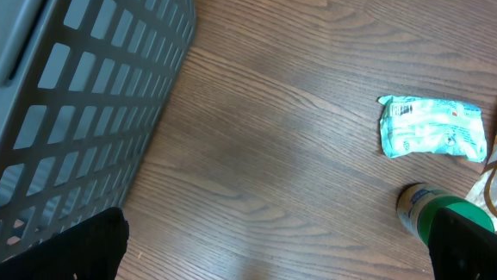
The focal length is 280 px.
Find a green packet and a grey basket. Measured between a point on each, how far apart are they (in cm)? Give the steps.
Green packet: at (427, 125), depth ≈ 33.9 cm
Grey basket: at (97, 31), depth ≈ 17.1 cm
Gap in the image plane ≈ 30.7 cm
Depth gap = 33.9 - 17.1 = 16.8 cm
Total distance = sqrt(gap in the image plane^2 + depth gap^2) = sqrt(30.7^2 + 16.8^2) = 35.0 cm
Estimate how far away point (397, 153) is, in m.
0.350
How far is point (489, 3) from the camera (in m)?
0.356
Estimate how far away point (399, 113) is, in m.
0.347
